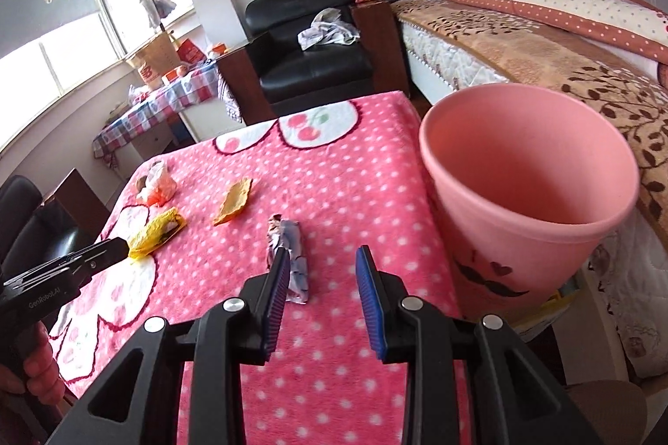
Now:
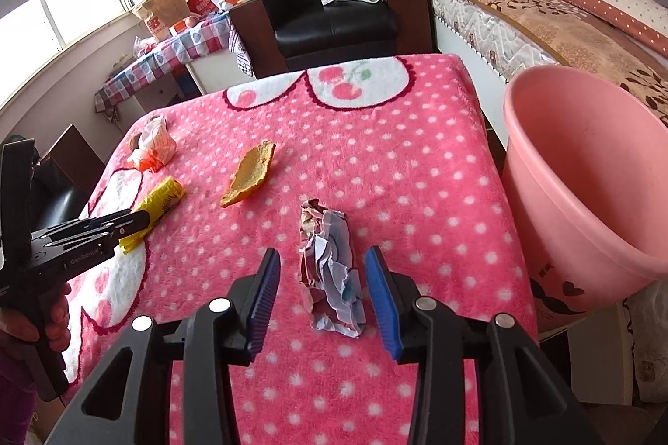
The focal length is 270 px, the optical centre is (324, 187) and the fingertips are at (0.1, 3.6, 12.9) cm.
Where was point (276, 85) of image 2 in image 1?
[255, 133]
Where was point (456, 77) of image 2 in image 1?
[395, 111]
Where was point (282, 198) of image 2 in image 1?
[258, 217]
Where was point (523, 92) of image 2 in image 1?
[445, 115]
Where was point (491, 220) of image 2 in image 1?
[404, 216]
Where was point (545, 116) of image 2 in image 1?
[478, 131]
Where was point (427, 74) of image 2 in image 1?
[372, 112]
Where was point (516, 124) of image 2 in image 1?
[425, 145]
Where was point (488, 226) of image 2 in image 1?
[401, 220]
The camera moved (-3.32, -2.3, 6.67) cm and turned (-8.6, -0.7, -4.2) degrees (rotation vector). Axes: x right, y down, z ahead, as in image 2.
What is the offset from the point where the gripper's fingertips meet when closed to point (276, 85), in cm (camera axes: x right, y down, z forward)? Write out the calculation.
Same point in image 1: (255, 133)
Lens distortion: small
Without the rotation = (255, 133) rotated by (8.6, 0.7, 4.2) degrees = (261, 84)
Parallax in x = 261 - 276 = -15 px
Pixels from centre = 261 - 324 = -63 px
Depth = (focal length · move right - pixels from centre · move ahead) / parallax = (270 · (-3.32) - (-63) · 6.67) / (-15) = (-896.4 - (-420.21)) / (-15) = -476.19 / (-15) = 31.7 cm
Right of the camera ≈ -5.9 cm
Down from the camera ≈ -12.8 cm
From the fingertips = (right, down, depth) - fingertips = (-5.9, -12.8, 31.7) - (0.1, 3.6, 12.9) = (-6.0, -16.4, 18.8) cm
Between the fingers? no
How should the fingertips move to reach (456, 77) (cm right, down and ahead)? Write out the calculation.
Same point in image 1: (395, 111)
Lens distortion: too large to triangulate
Estimated depth ≈ 23.3 cm
Right of the camera ≈ 13.4 cm
Down from the camera ≈ -11.2 cm
From the fingertips = (right, down, depth) - fingertips = (13.4, -11.2, 23.3) - (0.1, 3.6, 12.9) = (13.3, -14.8, 10.4) cm
Between the fingers? no
